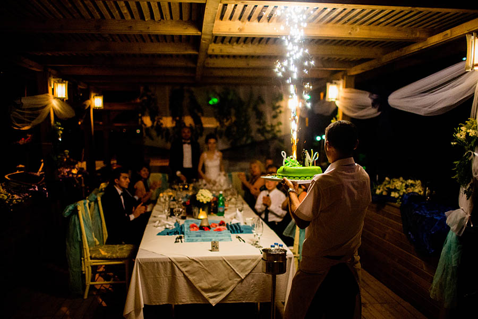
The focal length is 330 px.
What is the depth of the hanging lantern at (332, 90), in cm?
602.3
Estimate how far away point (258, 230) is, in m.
3.305
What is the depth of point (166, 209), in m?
4.422
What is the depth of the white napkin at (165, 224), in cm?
380.3
